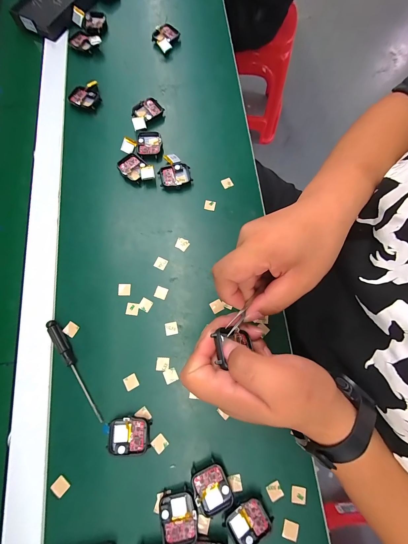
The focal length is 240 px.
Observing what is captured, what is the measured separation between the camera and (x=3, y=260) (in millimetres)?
330

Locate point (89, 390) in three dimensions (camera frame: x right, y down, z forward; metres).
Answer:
(-0.136, 0.141, 0.280)

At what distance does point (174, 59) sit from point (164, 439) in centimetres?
60.2

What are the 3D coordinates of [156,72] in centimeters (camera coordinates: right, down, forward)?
(-8.6, -36.0, 42.4)

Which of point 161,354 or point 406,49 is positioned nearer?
point 161,354

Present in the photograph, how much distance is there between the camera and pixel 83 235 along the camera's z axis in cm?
33.3

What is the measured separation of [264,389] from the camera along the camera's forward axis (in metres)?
0.16

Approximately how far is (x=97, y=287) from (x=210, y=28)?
20.54 inches

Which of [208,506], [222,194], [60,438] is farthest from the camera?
[222,194]

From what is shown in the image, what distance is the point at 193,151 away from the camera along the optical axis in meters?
0.38

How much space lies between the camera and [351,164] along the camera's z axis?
226 millimetres

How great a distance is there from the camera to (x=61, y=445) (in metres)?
0.27

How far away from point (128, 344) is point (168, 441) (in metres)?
0.12

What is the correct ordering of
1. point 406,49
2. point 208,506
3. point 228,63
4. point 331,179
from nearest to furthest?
point 331,179
point 208,506
point 228,63
point 406,49

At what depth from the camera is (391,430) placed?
0.20 meters

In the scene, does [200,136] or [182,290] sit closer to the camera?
[182,290]

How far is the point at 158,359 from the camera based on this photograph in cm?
29.4

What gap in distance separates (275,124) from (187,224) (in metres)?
1.13

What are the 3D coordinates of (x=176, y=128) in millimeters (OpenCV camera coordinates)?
(-46, -237, 389)

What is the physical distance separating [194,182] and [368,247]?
0.808 ft

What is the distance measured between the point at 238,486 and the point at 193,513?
0.05 metres

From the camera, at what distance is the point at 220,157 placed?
378mm

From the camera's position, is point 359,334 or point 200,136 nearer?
point 359,334
